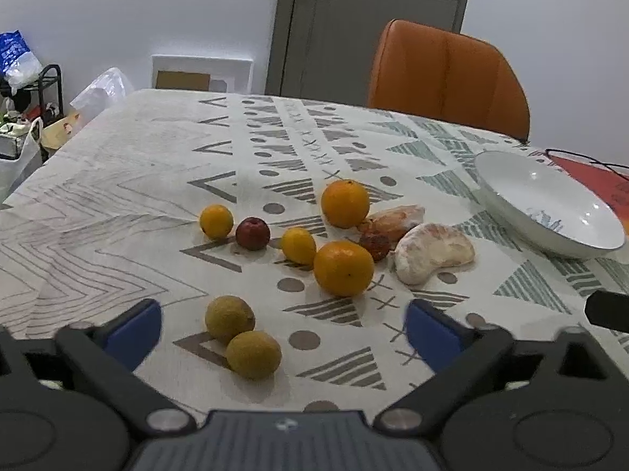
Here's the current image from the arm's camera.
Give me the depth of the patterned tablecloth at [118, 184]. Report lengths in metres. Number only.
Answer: 0.328
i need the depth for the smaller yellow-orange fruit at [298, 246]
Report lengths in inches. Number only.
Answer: 10.8
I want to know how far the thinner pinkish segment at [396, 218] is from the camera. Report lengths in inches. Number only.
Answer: 12.5
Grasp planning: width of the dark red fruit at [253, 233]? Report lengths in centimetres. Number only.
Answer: 2.6
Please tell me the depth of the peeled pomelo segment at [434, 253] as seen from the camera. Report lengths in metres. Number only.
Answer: 0.294
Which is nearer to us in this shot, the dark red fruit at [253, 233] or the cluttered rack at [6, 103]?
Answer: dark red fruit
